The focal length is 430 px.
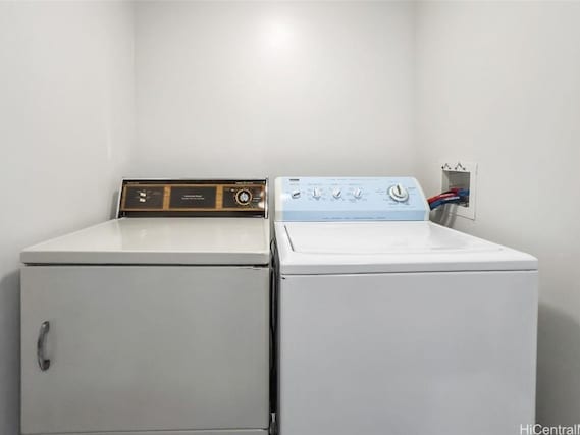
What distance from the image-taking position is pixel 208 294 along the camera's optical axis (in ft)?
3.19

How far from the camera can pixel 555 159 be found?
3.38 feet

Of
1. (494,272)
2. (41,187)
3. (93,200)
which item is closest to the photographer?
(494,272)

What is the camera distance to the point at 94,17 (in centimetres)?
142

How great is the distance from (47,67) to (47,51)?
0.04 meters

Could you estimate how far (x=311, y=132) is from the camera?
1.90 meters

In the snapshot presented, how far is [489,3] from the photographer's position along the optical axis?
1286 millimetres

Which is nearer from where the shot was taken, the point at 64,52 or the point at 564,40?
the point at 564,40

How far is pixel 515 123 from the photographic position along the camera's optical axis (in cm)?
117

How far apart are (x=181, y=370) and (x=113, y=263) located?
0.96 feet

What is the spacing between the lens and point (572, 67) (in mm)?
967

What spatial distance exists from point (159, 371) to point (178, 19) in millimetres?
1500

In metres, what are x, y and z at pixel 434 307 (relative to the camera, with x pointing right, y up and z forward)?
(0.31, -0.19, 0.92)

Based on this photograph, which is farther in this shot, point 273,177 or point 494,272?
point 273,177

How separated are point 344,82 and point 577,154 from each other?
1117 mm

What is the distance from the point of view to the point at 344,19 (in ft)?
6.20

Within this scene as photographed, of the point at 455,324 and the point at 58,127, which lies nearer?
the point at 455,324

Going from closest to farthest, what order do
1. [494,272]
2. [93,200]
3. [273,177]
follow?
1. [494,272]
2. [93,200]
3. [273,177]

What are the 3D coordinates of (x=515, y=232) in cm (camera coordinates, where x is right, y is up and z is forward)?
(62, -4, 119)

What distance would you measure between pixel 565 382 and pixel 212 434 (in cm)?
84

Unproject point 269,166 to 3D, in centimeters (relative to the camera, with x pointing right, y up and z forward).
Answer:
(-9, 23, 189)

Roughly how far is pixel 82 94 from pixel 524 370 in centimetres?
144

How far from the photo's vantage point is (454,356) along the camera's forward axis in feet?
3.06
